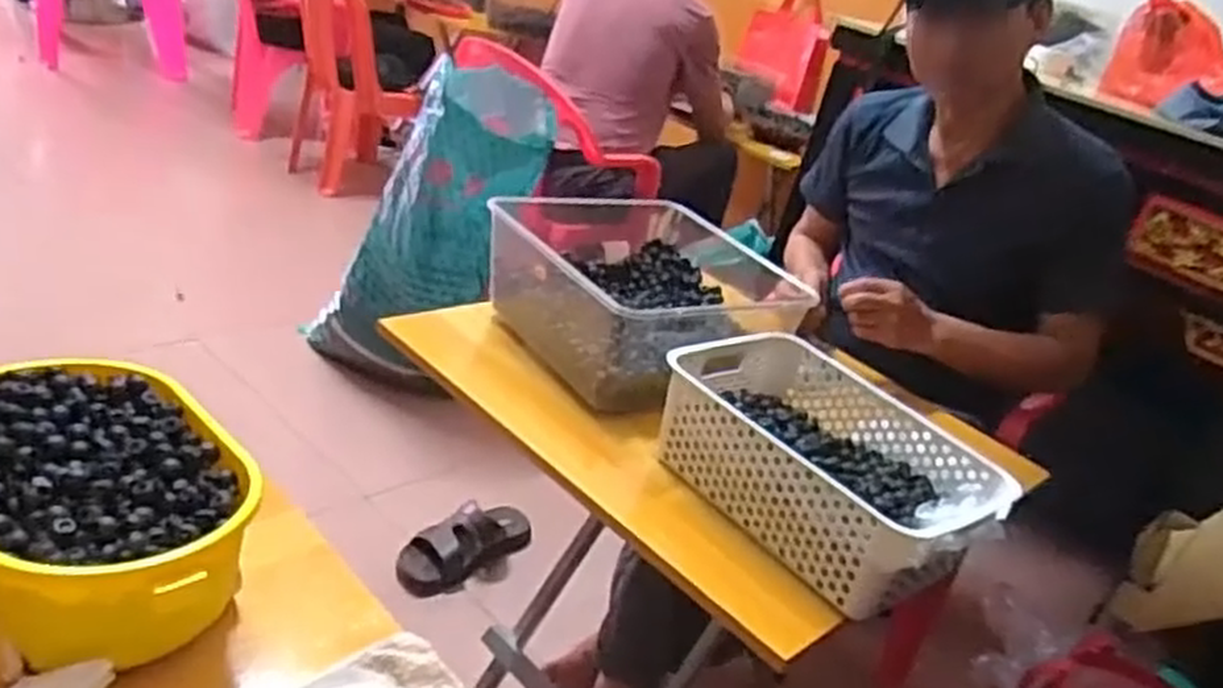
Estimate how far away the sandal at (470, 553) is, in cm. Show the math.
Endpoints: (399, 583), (519, 509)
Real size ~ 22.7 cm
Apparent size = sqrt((519 - 399)**2 + (583 - 509)**2) = 141 px
Focal length ~ 930 px
Distance = focal length * real size / apparent size = 930 * 22.7 / 141 = 149.7 cm
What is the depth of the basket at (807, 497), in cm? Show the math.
Endpoints: (667, 353), (963, 555)
Real size ~ 35.3 cm
Apparent size = sqrt((963 - 667)**2 + (555 - 353)**2) = 358 px
Distance = focal length * real size / apparent size = 930 * 35.3 / 358 = 91.7 cm
